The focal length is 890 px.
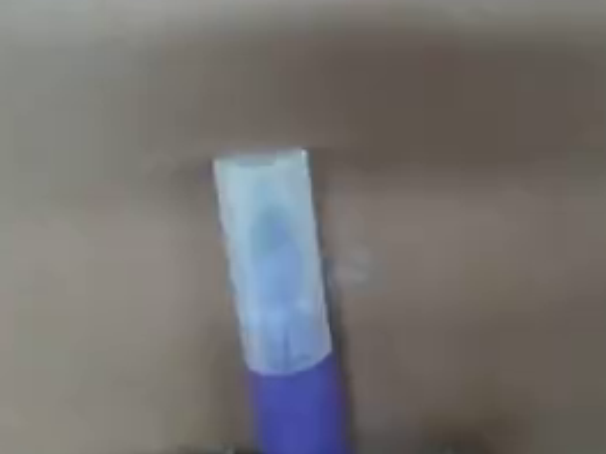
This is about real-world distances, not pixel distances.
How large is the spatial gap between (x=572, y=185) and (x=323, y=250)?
4.4 centimetres

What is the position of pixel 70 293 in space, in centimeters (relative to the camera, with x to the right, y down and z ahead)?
(-4.1, 1.2, 16.3)

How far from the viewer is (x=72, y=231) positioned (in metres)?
0.160

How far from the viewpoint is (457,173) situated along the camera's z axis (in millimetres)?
150

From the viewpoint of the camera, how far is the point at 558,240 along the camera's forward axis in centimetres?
15.1

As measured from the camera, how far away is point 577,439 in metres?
0.161

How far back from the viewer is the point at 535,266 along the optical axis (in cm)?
15.3

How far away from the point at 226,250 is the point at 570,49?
67 millimetres

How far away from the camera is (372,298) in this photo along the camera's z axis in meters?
0.158

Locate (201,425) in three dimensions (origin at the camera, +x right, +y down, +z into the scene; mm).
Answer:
(-18, 37, 168)

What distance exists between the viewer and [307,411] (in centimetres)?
15.4

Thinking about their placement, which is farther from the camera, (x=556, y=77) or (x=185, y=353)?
(x=185, y=353)

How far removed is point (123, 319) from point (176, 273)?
0.013 meters

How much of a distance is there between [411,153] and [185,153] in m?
0.038

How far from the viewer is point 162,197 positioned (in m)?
0.157

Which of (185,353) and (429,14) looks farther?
(185,353)

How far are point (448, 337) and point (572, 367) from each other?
0.023 meters

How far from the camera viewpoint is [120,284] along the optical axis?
0.531 ft

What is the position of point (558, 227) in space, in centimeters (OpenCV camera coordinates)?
(4.4, 0.0, 15.1)
